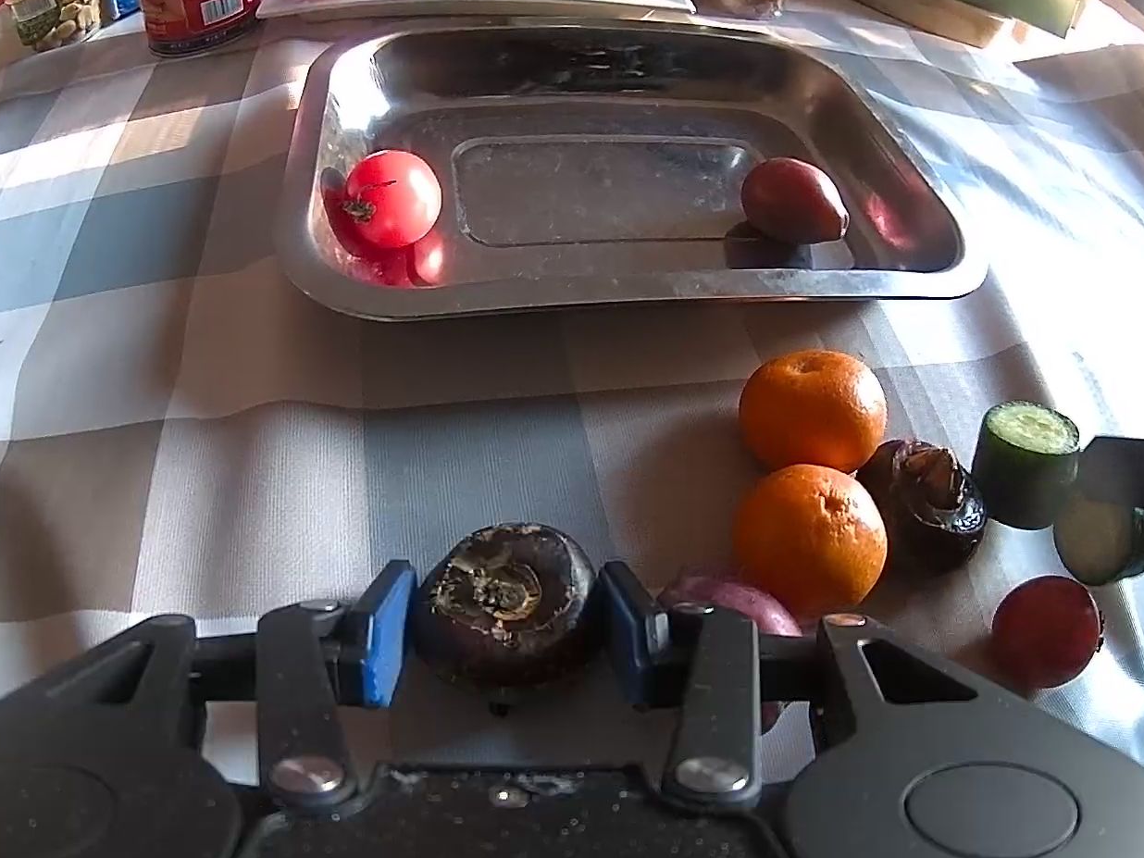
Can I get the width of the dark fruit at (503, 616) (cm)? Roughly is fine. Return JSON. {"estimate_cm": 4}
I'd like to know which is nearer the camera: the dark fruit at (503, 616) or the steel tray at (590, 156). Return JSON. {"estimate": "dark fruit"}
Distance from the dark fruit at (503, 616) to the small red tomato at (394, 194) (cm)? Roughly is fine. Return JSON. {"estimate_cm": 14}
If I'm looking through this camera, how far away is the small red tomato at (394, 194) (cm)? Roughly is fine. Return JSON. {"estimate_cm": 22}
